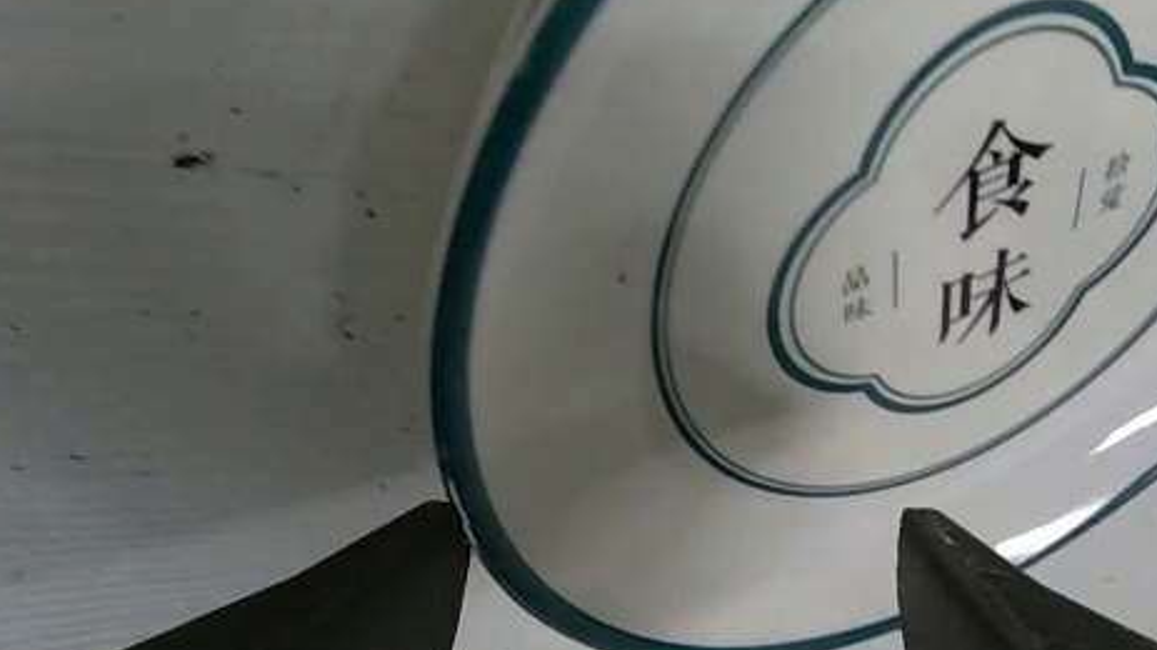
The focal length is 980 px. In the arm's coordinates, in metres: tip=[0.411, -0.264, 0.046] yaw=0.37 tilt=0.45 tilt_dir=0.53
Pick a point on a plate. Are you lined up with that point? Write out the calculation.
Plate: pixel (915, 168)
Where the gripper would land: (635, 455)
Gap right in the picture ≈ 0.045 m
Gap up in the picture ≈ 0.042 m
Picture right, in the arm's axes = (cos(yaw), sin(yaw)) = (cos(0.37), sin(0.37)) = (0.932, 0.362)
Picture up, in the arm's axes = (-sin(yaw), cos(yaw)) = (-0.362, 0.932)
Move = gap right × picture right + gap up × picture up = 0.045 × (0.932, 0.362) + 0.042 × (-0.362, 0.932) = (0.027, 0.055) m
Target = tip + move = (0.411, -0.264) + (0.027, 0.055) = (0.438, -0.209) m
Length of the move = √(0.027² + 0.055²) = 0.061 m
Lined up (within 0.02 m)? 0.061 ≥ 0.02, so no
